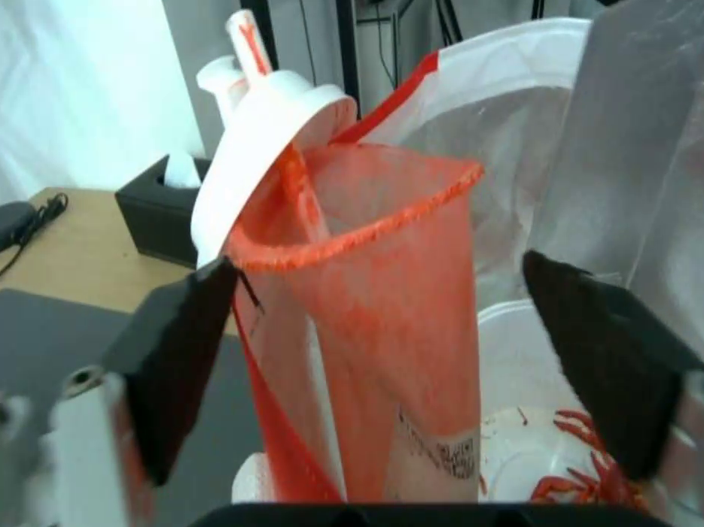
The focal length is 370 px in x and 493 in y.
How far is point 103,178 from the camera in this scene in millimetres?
870

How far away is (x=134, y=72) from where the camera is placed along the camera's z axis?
70.0 cm

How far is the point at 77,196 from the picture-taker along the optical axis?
86.9 centimetres

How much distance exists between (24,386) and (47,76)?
55.3 centimetres

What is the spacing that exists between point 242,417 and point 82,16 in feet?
2.179

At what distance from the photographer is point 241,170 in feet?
0.482

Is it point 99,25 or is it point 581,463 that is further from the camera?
point 99,25

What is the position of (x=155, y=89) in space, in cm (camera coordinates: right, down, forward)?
(-37.9, -25.2, 70.3)

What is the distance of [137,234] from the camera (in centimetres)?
64.2

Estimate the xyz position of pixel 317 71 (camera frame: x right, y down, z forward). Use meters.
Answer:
(-0.100, -0.414, 1.049)

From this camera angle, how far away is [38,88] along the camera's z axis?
31.73 inches

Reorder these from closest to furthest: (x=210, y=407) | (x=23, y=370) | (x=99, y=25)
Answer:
1. (x=210, y=407)
2. (x=23, y=370)
3. (x=99, y=25)

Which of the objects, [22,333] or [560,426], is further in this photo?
[22,333]

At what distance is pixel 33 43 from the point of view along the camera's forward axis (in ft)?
2.463

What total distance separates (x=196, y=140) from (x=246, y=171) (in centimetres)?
65.9

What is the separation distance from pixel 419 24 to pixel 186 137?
68.94 inches

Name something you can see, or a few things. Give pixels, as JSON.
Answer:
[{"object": "red translucent cup", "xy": [368, 325]}]

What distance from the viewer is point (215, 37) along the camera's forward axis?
73.3 cm
